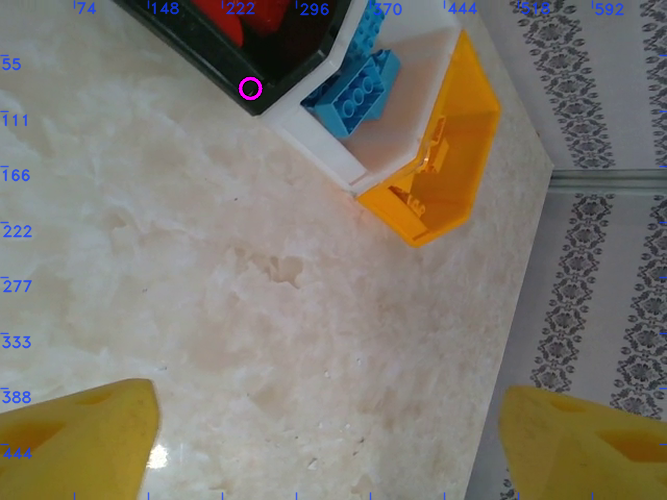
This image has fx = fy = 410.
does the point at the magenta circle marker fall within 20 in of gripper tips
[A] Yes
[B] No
[A]
